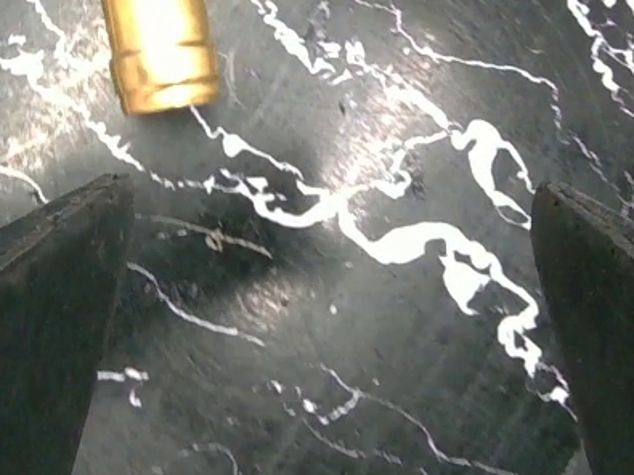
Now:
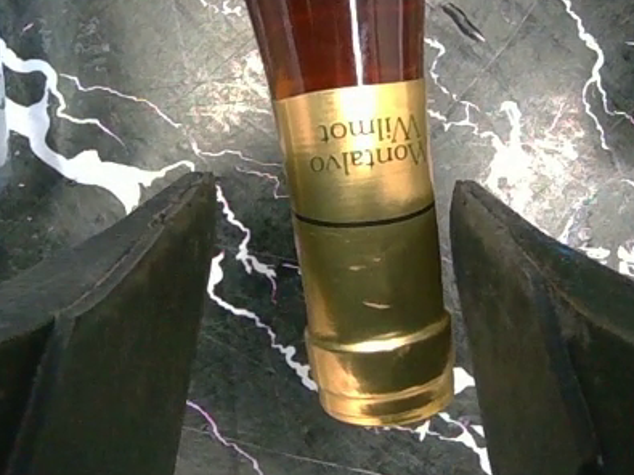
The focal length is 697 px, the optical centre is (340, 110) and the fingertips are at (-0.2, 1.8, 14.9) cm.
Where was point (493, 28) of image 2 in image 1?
out of view
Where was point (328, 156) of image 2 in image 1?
out of view
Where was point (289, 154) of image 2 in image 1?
out of view
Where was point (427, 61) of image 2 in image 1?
out of view
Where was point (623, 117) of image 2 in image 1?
out of view
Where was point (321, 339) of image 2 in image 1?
[121, 55]
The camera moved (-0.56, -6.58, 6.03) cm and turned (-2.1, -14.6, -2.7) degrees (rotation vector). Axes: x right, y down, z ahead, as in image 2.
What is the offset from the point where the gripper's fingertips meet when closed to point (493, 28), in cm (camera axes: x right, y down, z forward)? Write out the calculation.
In image 1: out of view, so can't triangulate
Depth ≈ 17.5 cm
Right of the camera = (x − centre x) × depth ÷ focal length = (493 − 340) × 17.5 ÷ 697 = 3.8 cm
Down from the camera = (y − centre y) × depth ÷ focal length = (28 − 110) × 17.5 ÷ 697 = -2.1 cm
Offset = (right, down, depth) − fingertips = (3.8, -2.1, 17.5) − (-0.2, 1.8, 14.9) = (4.0, -3.9, 2.6) cm
Between the fingers? no
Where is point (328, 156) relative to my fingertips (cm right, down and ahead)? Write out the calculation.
In image 1: out of view, so can't triangulate
Depth ≈ 12.4 cm
Right of the camera = (x − centre x) × depth ÷ focal length = (328 − 340) × 12.4 ÷ 697 = -0.2 cm
Down from the camera = (y − centre y) × depth ÷ focal length = (156 − 110) × 12.4 ÷ 697 = 0.8 cm
Offset = (right, down, depth) − fingertips = (-0.2, 0.8, 12.4) − (-0.2, 1.8, 14.9) = (0.0, -1.0, -2.5) cm
Between the fingers? no
